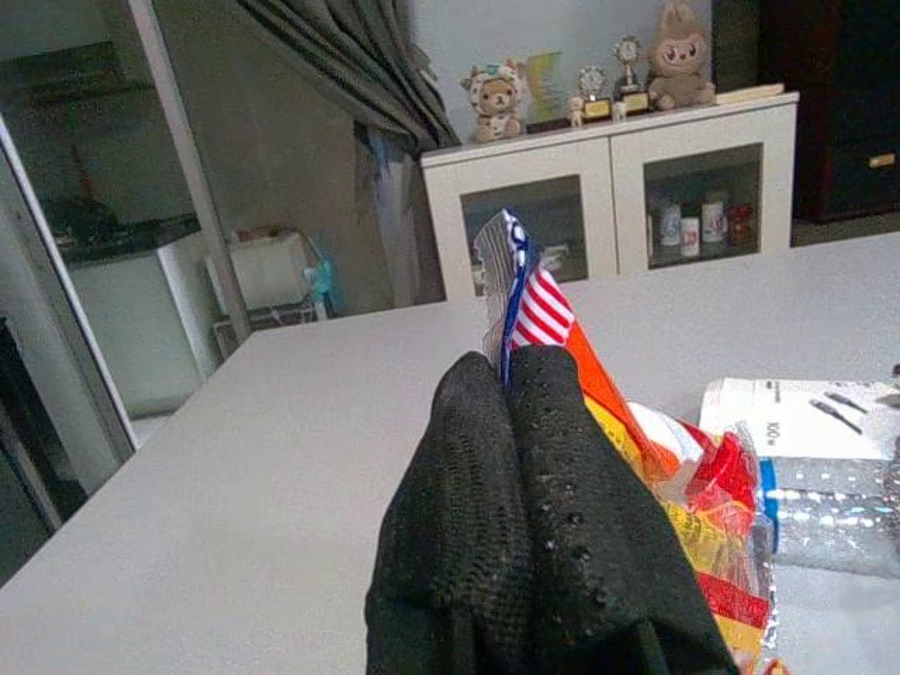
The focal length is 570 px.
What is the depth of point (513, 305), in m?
0.101
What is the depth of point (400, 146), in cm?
135.0
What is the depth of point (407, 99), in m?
1.280
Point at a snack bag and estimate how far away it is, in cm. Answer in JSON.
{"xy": [701, 478], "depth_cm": 14.4}
